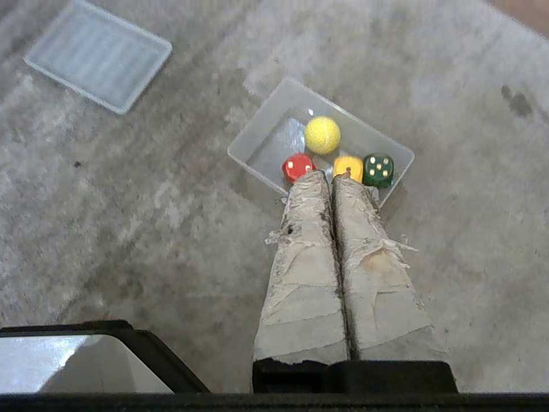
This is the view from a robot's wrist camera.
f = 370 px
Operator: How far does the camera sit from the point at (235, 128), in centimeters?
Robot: approximately 72.5 centimetres
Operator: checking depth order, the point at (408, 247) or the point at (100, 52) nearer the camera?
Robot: the point at (408, 247)
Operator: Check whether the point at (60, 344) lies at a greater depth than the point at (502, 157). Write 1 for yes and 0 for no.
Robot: 0
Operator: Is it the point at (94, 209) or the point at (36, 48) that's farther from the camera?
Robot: the point at (36, 48)
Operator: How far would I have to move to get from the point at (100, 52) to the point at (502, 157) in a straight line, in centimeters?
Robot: approximately 84.0 centimetres
